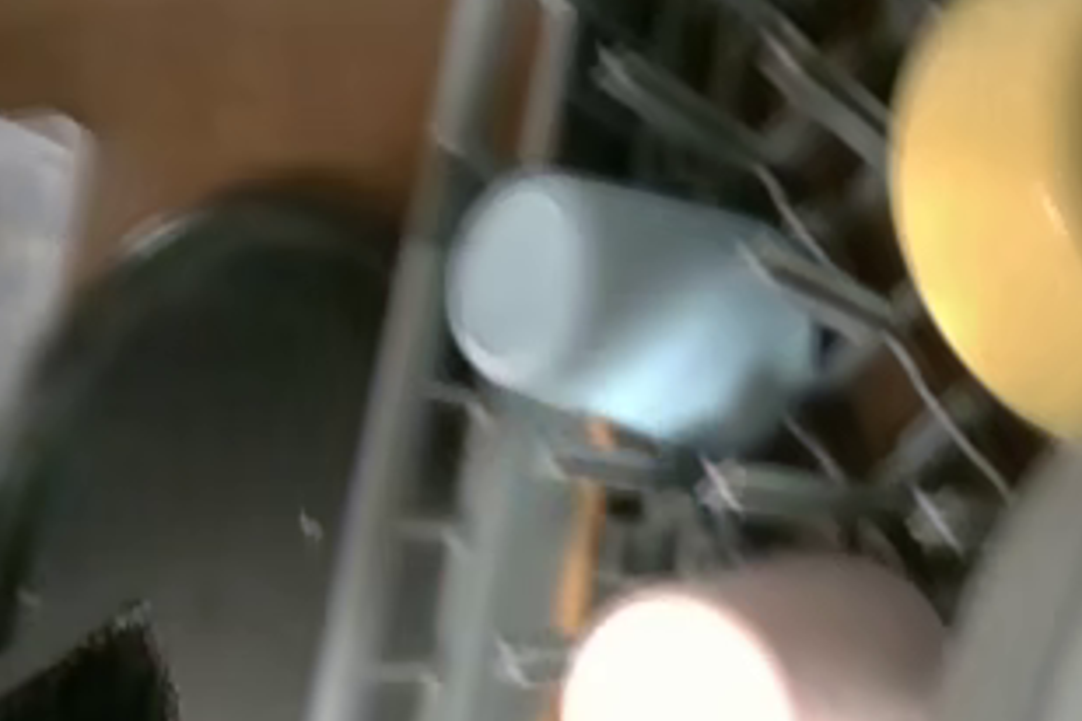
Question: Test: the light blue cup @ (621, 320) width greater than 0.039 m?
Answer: yes

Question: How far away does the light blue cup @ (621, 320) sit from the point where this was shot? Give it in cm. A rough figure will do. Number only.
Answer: 29

